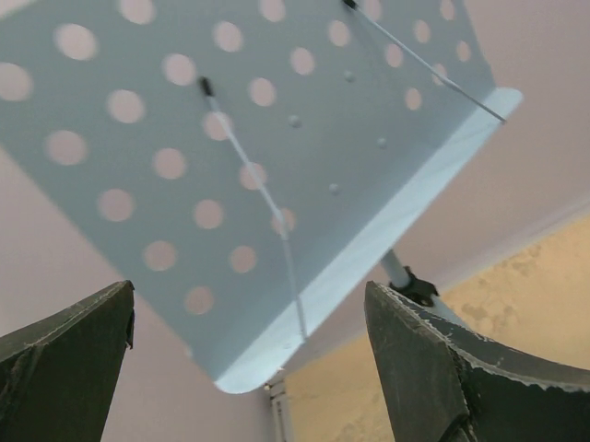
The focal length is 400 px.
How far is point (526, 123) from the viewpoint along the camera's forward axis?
0.71 metres

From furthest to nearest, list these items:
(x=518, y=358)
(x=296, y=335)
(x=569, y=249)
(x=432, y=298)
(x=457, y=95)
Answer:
(x=569, y=249) → (x=432, y=298) → (x=457, y=95) → (x=296, y=335) → (x=518, y=358)

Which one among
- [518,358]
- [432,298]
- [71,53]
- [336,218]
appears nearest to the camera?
[518,358]

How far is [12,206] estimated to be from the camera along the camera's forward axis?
0.46 m

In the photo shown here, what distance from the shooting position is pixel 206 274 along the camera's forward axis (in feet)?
0.89

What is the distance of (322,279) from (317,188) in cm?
7.3

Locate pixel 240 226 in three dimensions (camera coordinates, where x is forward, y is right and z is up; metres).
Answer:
(0.282, -0.040, -0.004)

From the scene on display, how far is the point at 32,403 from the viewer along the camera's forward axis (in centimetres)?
7.9

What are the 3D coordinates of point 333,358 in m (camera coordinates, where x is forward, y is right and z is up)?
(0.823, 0.078, -0.285)

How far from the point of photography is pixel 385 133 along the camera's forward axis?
0.35 metres

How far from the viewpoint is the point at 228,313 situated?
0.930 feet

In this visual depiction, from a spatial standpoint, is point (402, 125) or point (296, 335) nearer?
point (296, 335)

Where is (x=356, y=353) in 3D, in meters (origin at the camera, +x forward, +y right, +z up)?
(0.799, 0.122, -0.265)

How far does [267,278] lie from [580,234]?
69.5 centimetres

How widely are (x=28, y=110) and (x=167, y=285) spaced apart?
0.13m

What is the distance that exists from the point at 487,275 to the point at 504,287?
44 millimetres

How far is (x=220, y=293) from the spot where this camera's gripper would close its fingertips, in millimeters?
139

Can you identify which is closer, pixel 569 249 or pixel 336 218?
pixel 336 218

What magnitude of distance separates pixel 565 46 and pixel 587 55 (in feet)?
0.15

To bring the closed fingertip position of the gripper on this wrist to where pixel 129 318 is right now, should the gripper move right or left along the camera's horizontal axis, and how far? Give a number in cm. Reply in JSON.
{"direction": "left", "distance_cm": 4.2}

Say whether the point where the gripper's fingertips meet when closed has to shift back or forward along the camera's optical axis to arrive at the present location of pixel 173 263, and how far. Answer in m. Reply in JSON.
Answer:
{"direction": "forward", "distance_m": 0.111}

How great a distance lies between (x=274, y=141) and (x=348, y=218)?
0.09 m

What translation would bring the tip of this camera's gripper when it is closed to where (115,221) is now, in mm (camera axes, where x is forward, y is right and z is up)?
(89, -93, 25)

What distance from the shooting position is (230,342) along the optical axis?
287 mm

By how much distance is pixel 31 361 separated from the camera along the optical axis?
78mm

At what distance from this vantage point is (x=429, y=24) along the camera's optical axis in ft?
1.20

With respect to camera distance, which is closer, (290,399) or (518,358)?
(518,358)
